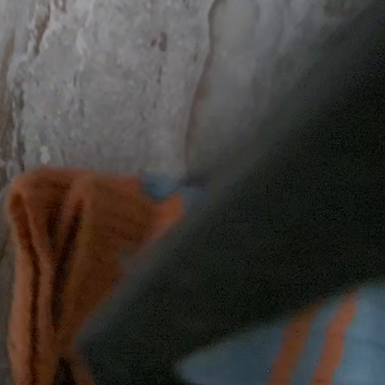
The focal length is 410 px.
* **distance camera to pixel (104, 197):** 3.9 inches
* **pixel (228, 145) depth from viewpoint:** 5.1 inches
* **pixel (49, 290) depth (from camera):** 3.5 inches
